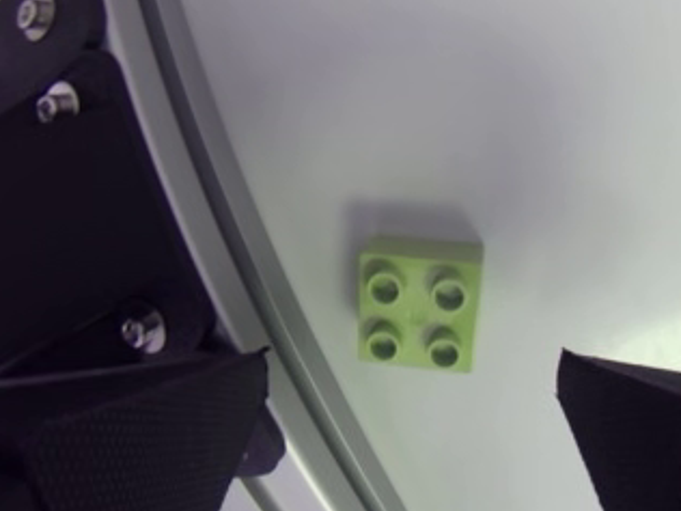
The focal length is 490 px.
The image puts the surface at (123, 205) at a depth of 10.5 centimetres.
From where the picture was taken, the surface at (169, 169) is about 11.5 centimetres away.
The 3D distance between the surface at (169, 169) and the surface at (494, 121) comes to 8.5 centimetres.
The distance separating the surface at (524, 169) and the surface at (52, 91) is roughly 12.7 centimetres.
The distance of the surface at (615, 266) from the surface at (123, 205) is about 12.9 centimetres.
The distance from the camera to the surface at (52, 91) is 10.5 centimetres.
